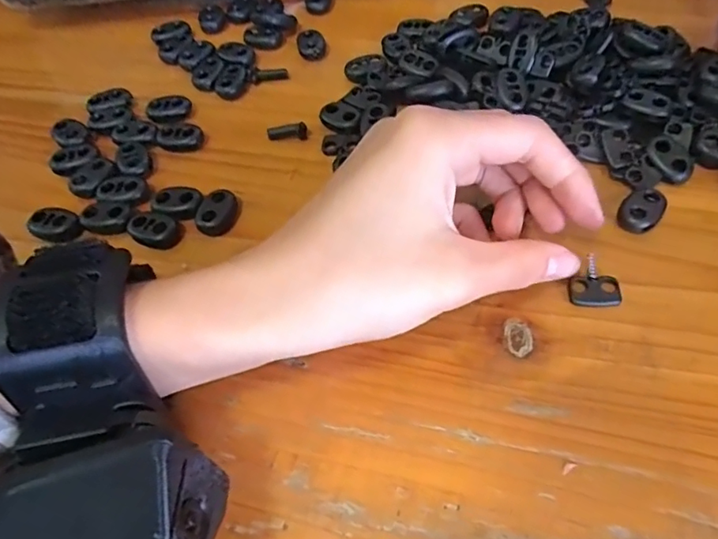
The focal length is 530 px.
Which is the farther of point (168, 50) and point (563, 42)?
point (168, 50)

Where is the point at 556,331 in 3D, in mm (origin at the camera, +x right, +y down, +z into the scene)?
(70, 22, 184)

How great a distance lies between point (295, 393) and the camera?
0.608 ft

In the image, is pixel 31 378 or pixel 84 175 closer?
pixel 31 378

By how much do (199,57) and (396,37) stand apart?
106mm

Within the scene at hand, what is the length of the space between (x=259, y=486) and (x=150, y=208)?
128 mm

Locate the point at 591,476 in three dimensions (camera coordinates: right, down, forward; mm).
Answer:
(70, 62, 156)

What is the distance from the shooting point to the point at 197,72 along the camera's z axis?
0.283m

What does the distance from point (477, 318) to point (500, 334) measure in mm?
10

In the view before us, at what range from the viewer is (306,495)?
0.166 meters

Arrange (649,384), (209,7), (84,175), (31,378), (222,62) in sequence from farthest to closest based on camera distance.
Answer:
(209,7)
(222,62)
(84,175)
(649,384)
(31,378)

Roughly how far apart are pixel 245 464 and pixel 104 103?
0.656 feet

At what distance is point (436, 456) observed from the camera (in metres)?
0.166

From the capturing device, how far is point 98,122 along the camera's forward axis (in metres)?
0.270

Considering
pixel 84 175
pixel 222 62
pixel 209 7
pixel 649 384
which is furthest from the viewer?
pixel 209 7

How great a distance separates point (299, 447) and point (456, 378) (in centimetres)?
5.6

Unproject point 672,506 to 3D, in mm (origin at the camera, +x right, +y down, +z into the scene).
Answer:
(91, 69, 149)

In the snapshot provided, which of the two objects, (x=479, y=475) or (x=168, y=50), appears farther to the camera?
(x=168, y=50)

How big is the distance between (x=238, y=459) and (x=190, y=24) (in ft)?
0.831

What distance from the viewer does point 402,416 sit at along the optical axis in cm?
17.6

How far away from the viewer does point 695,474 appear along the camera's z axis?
15.2cm

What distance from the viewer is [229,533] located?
0.161m

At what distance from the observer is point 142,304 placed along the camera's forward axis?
5.85 inches
